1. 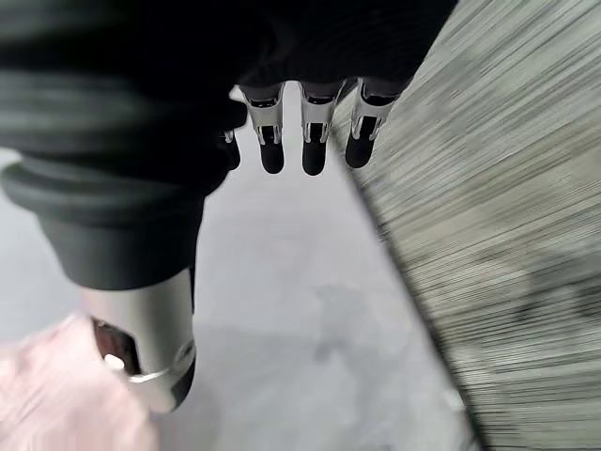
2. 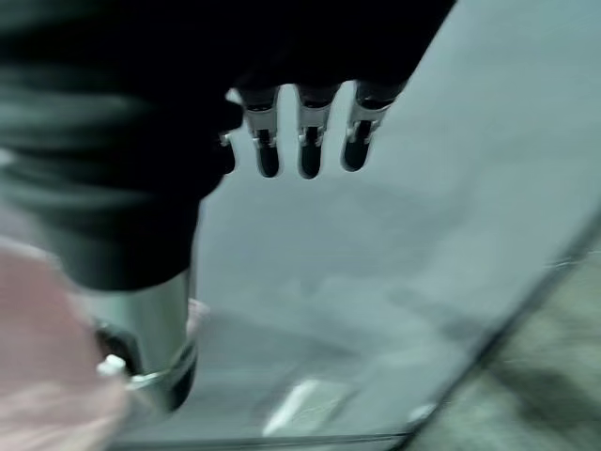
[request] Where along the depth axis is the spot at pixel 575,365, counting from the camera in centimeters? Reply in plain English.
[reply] The spot at pixel 575,365 sits 50.4 cm from the camera.
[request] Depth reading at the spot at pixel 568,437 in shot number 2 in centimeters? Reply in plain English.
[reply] The picture puts the spot at pixel 568,437 in shot number 2 at a depth of 49.7 cm.
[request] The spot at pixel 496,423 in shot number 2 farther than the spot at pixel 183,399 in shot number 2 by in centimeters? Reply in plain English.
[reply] Compared with the spot at pixel 183,399 in shot number 2, the spot at pixel 496,423 in shot number 2 is farther from the lens by 45.8 cm.
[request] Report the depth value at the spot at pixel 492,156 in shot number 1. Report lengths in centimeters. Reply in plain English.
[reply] The range from the camera to the spot at pixel 492,156 in shot number 1 is 60.3 cm.
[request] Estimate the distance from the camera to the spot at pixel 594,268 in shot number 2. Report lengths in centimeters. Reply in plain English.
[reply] The picture puts the spot at pixel 594,268 in shot number 2 at a depth of 47.9 cm.
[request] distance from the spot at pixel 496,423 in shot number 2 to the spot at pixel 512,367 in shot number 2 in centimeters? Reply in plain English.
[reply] The Euclidean distance from the spot at pixel 496,423 in shot number 2 to the spot at pixel 512,367 in shot number 2 measures 11.4 cm.
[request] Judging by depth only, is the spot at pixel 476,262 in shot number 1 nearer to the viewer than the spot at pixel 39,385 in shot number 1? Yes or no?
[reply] No
